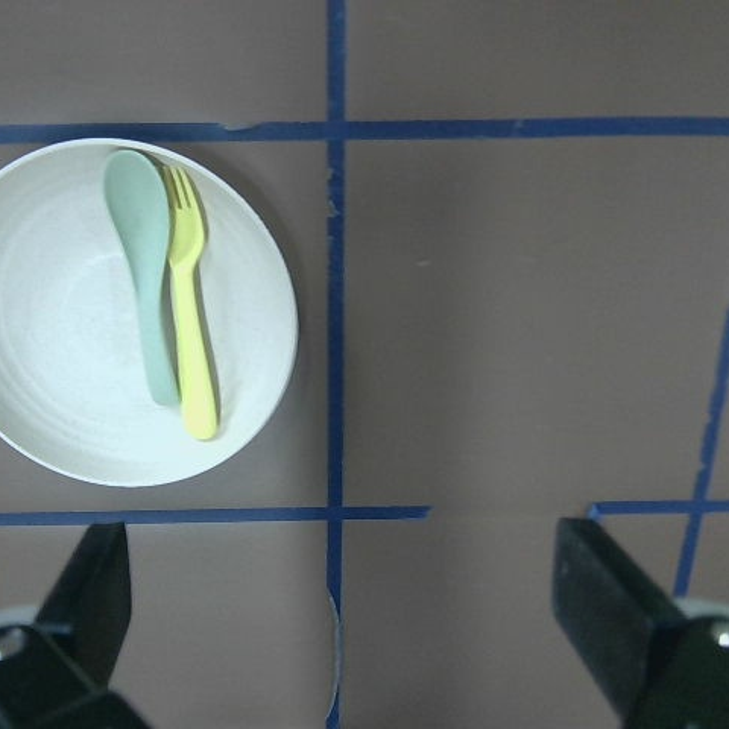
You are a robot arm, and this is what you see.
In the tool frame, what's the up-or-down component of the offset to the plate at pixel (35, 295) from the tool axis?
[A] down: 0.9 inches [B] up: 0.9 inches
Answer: [B] up: 0.9 inches
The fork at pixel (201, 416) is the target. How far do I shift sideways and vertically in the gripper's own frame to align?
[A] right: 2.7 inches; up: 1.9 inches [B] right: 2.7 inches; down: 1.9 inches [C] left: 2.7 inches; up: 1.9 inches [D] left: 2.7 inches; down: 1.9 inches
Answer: [D] left: 2.7 inches; down: 1.9 inches
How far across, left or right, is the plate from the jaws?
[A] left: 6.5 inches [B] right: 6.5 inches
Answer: [A] left: 6.5 inches
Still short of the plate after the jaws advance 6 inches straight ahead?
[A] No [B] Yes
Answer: [B] Yes
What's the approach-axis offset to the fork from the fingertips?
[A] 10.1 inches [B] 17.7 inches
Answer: [A] 10.1 inches
